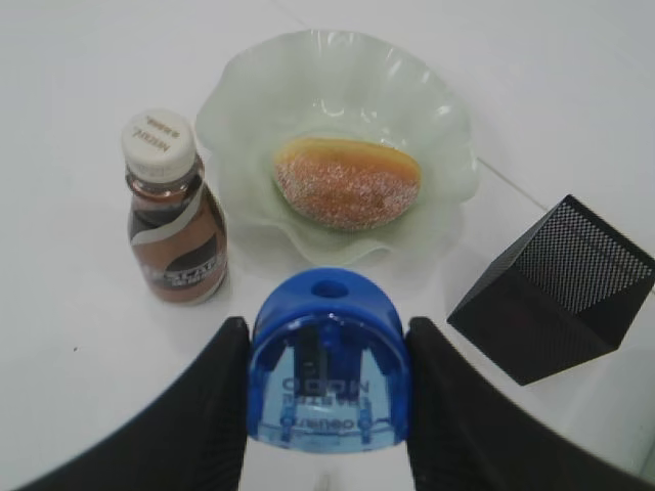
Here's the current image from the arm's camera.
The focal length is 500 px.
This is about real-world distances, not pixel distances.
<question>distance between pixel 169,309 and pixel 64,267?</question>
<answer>about 8.3 cm</answer>
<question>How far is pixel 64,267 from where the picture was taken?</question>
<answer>about 36.9 cm</answer>
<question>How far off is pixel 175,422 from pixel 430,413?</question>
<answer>about 4.4 cm</answer>
